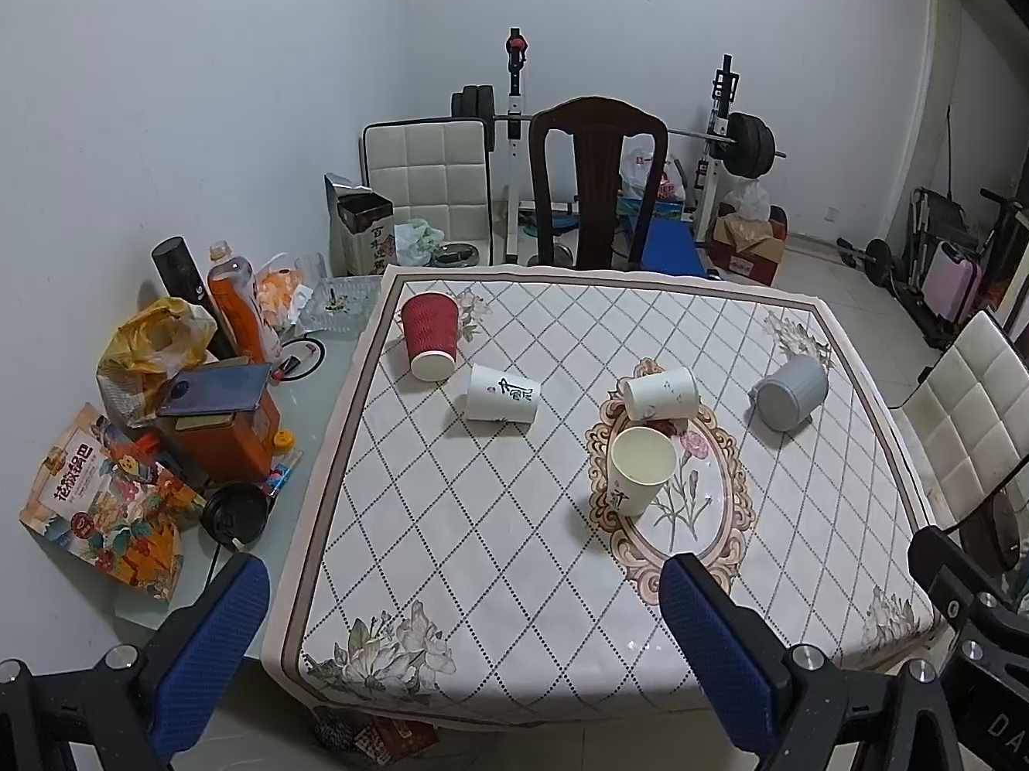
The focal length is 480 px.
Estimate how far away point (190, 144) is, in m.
0.587
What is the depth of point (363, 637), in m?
0.450
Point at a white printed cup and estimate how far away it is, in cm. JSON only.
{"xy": [506, 397], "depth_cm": 58.1}
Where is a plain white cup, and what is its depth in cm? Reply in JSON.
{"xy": [640, 452], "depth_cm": 48.3}
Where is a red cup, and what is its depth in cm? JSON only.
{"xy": [429, 316], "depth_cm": 66.7}
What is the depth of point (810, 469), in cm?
53.4
